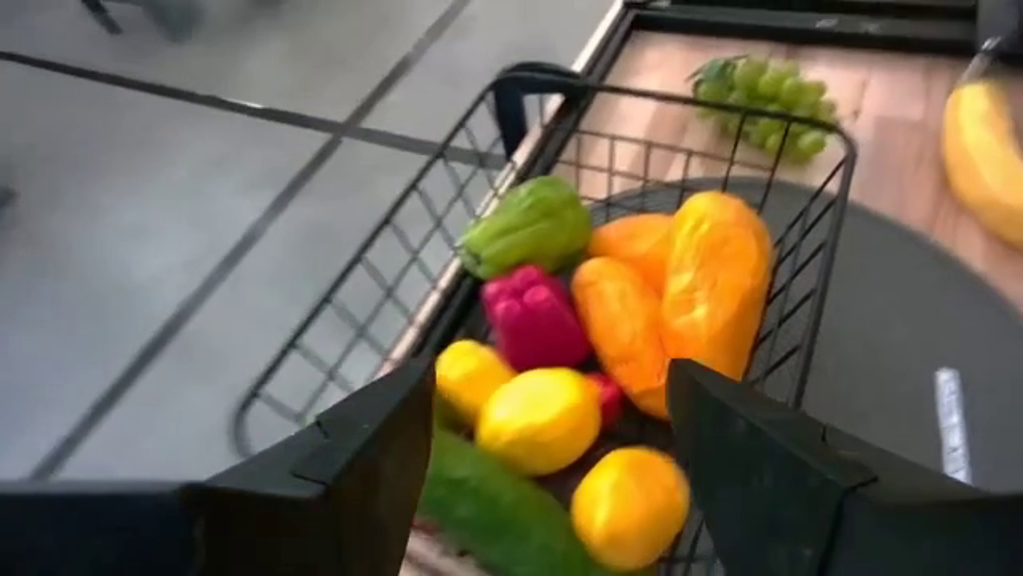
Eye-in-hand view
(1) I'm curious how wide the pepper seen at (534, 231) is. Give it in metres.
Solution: 0.057 metres
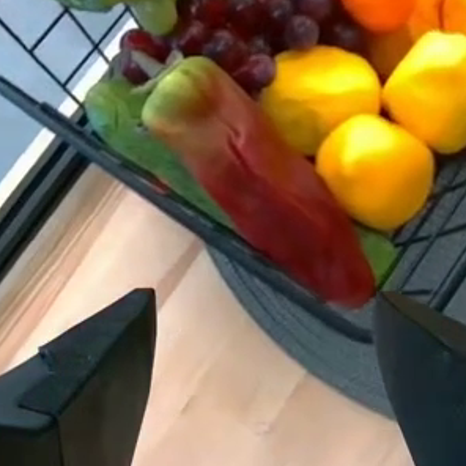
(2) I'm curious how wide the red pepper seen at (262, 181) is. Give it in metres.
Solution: 0.038 metres
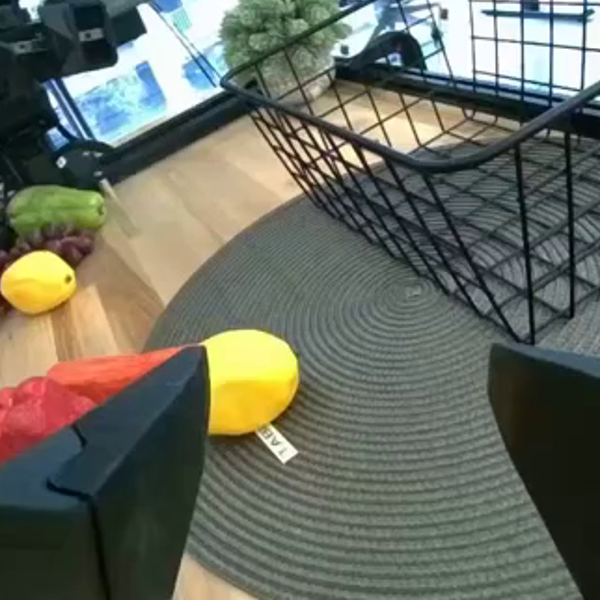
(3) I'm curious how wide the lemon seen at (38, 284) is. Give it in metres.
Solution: 0.056 metres
